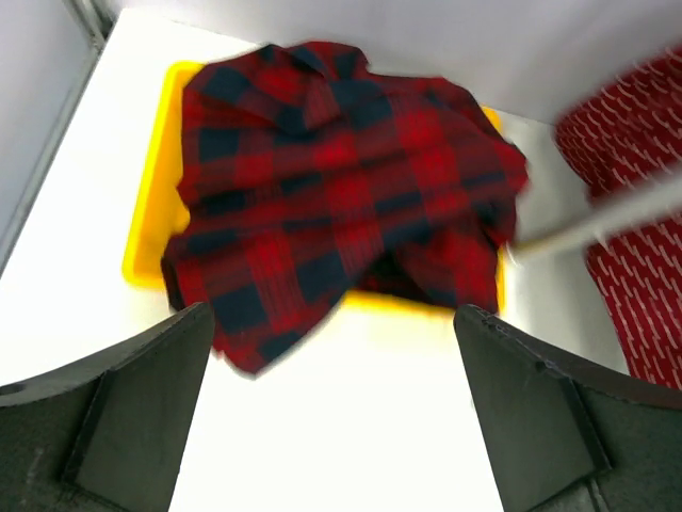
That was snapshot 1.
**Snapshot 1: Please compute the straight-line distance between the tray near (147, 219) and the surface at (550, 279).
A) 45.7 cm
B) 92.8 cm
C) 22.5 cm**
A) 45.7 cm

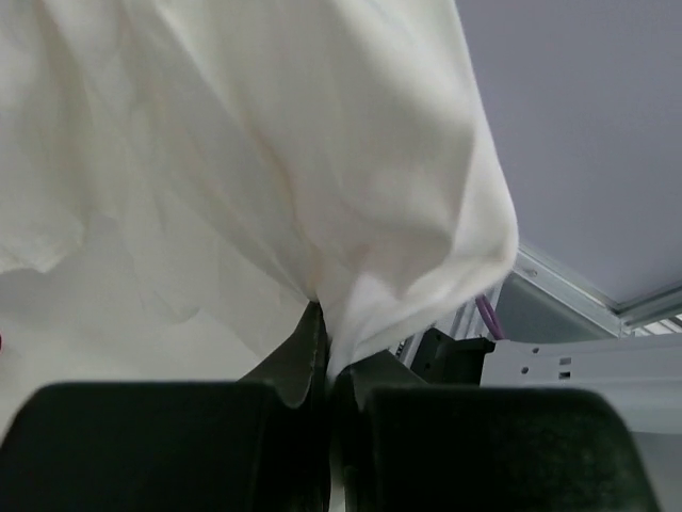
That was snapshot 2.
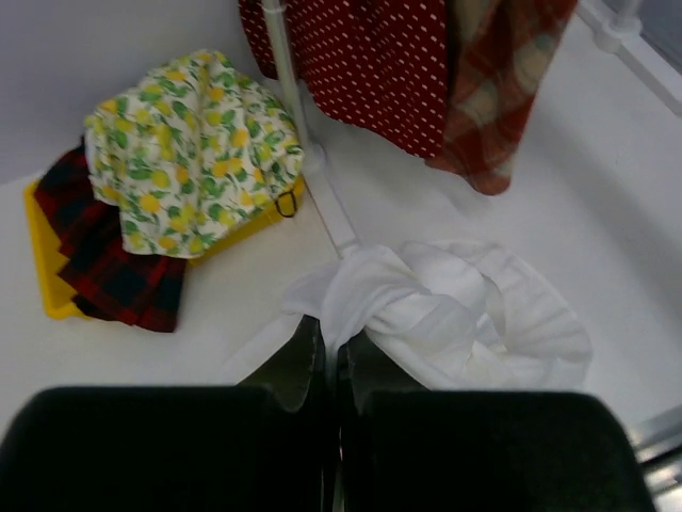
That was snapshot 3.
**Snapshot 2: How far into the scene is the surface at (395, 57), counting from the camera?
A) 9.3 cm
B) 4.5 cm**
A) 9.3 cm

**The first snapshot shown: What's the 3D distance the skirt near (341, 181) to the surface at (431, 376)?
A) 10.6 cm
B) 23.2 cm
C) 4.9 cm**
B) 23.2 cm

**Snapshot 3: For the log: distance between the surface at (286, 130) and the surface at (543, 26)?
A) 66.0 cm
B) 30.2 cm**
B) 30.2 cm

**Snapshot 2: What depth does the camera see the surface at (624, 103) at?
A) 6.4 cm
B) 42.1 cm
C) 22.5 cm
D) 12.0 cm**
B) 42.1 cm

